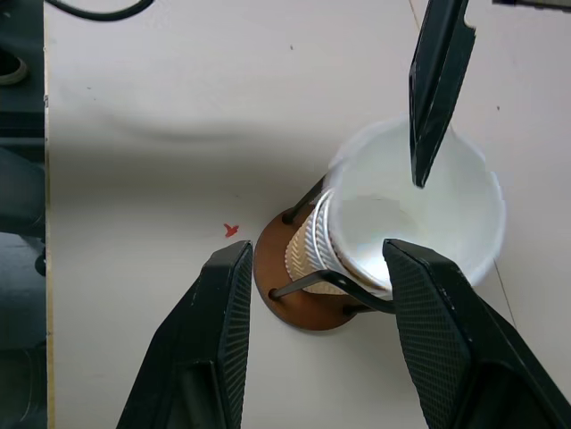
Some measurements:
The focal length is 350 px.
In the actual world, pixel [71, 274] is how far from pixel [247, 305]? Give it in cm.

Approx. 22.1 cm.

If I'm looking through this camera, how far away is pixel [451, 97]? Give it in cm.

Approx. 11.5 cm.

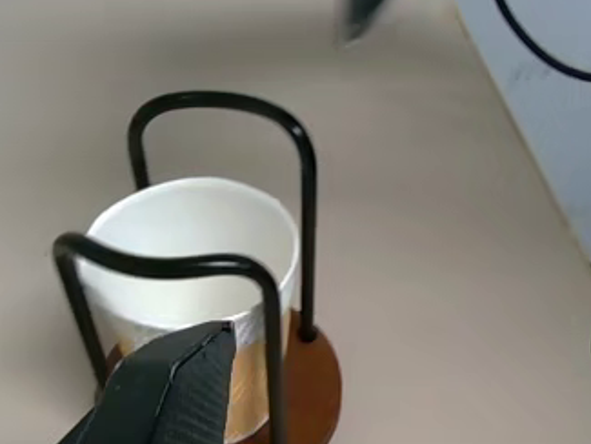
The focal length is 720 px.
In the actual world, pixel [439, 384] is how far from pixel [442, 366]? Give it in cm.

Approx. 1.0 cm.

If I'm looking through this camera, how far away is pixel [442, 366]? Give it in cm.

Approx. 31.8 cm.

